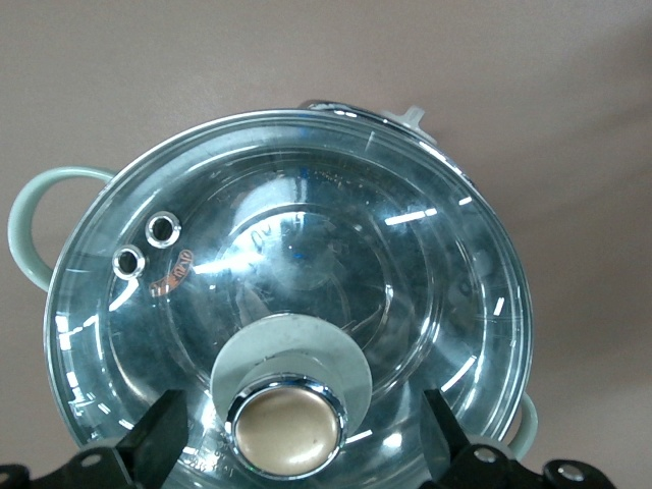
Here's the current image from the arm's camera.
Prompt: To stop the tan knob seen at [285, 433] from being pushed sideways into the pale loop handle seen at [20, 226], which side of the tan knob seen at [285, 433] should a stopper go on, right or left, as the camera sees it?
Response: Left.

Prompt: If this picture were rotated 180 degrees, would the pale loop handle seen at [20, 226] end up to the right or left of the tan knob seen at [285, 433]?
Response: Right.

